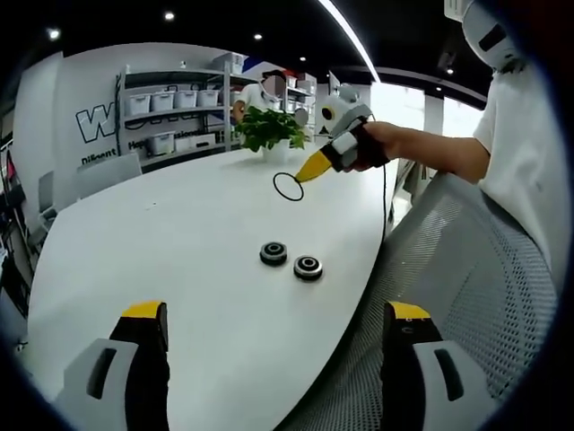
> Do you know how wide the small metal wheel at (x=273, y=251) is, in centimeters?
Probably around 4.1 centimeters.
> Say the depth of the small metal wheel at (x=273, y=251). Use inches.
About 11.4 inches from the camera.
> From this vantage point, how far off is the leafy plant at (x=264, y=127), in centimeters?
Close to 84.0 centimeters.
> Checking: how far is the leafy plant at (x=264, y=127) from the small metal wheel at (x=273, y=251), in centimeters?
That's roughly 74.1 centimeters.
